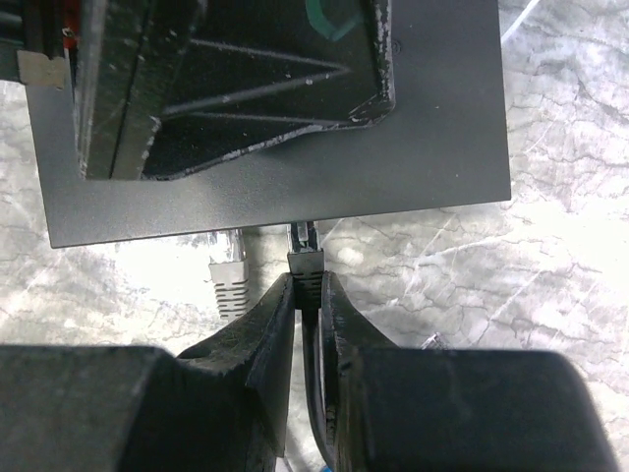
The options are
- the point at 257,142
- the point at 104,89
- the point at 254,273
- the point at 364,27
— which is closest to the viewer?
the point at 104,89

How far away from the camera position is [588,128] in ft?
0.502

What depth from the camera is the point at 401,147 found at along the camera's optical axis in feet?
0.419

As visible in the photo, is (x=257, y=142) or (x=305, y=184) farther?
(x=305, y=184)

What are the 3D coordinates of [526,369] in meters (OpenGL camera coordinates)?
(0.018, -0.012, -0.033)

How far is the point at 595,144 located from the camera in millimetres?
153

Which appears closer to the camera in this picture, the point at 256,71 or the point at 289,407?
the point at 256,71

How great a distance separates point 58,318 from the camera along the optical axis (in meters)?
0.160

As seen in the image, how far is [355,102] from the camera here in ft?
0.345

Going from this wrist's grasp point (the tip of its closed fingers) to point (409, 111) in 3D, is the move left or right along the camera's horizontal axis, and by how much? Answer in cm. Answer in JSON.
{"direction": "right", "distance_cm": 3.4}

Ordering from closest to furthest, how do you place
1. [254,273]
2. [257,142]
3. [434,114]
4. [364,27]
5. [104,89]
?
[104,89] < [364,27] < [257,142] < [434,114] < [254,273]

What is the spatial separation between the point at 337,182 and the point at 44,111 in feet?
0.332

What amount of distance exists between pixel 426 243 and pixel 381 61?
0.085 meters

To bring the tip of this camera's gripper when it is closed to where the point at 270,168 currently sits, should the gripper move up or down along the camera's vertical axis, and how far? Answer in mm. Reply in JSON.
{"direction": "up", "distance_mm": 40}

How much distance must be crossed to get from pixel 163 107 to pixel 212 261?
0.096 metres

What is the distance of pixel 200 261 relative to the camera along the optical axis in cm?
15.8

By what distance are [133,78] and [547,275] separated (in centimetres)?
16.3

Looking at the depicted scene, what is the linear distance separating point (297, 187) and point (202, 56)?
65 mm

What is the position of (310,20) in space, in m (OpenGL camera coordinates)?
(-0.002, 0.040, -0.071)

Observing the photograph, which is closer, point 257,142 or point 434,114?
point 257,142

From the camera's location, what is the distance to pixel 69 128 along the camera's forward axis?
129 mm

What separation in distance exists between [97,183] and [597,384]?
211 millimetres

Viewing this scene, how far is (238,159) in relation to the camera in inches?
5.12

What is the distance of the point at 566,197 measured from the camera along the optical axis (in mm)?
155

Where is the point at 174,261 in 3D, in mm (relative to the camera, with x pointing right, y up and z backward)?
(-60, -11, -158)

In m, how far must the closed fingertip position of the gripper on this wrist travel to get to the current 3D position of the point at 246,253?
0.029

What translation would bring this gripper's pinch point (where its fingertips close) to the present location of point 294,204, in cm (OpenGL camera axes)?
(-0.4, 2.9, 1.8)
